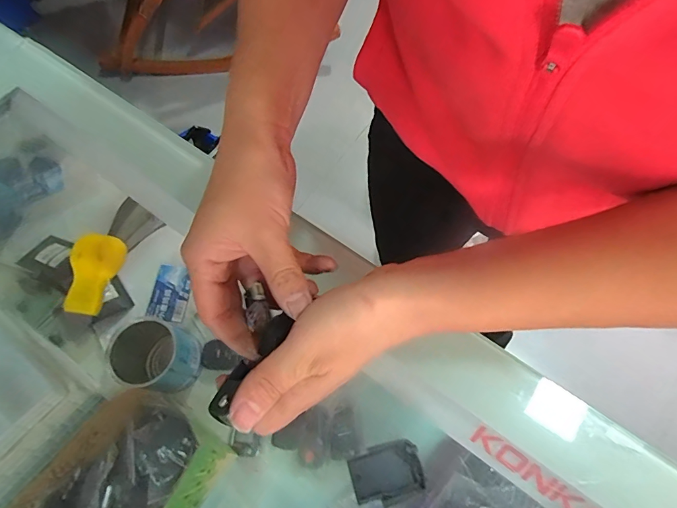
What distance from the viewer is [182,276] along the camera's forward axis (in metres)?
0.571

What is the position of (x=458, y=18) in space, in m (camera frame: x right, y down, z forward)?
(0.051, -0.100, 0.171)

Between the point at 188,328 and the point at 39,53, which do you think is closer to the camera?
the point at 39,53

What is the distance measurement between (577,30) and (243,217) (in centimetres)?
16.2

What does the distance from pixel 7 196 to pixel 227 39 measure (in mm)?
1326

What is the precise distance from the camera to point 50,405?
0.434m

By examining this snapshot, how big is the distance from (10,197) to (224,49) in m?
1.293

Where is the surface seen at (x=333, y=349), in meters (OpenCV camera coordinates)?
(-0.002, 0.046, 0.191)

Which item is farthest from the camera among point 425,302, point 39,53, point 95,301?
point 39,53

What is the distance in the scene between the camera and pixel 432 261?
0.680ft

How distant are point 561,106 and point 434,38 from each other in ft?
0.235

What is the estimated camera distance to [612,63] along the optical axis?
151mm

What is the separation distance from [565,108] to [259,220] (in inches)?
6.03

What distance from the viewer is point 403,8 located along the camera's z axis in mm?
209

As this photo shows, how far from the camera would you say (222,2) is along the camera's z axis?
55.58 inches

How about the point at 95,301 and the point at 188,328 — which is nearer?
the point at 95,301

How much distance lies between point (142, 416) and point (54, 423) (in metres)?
0.087

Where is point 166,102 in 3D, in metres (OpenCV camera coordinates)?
(-0.631, -0.556, 1.475)

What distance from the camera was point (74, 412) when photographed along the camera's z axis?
45.8 centimetres

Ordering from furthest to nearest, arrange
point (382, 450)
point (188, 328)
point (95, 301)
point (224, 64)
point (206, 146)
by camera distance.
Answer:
point (224, 64)
point (206, 146)
point (188, 328)
point (95, 301)
point (382, 450)

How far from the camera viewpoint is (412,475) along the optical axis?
23.7 cm

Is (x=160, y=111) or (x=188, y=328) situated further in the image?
(x=160, y=111)

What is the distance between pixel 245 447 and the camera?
51.0cm
